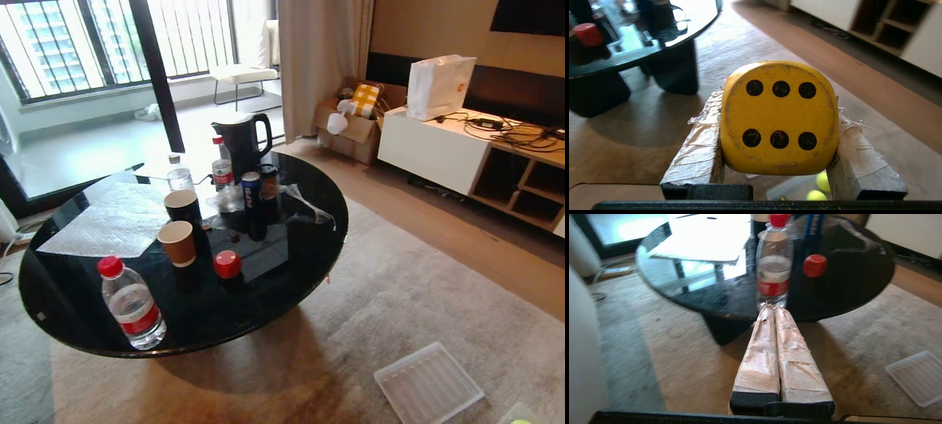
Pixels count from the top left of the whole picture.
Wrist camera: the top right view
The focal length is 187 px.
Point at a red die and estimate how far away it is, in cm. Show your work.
Position in the image: (587, 34)
Edges: (579, 40), (597, 29)
Span in pixels = √((597 - 579)² + (40 - 29)²) = 21 px
True span ≈ 5.7 cm
Depth = focal length × true span / span in pixels = 187 × 5.7 / 21 = 50.8 cm
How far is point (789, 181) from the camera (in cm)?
71.8
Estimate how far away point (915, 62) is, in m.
1.034
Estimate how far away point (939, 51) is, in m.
0.937
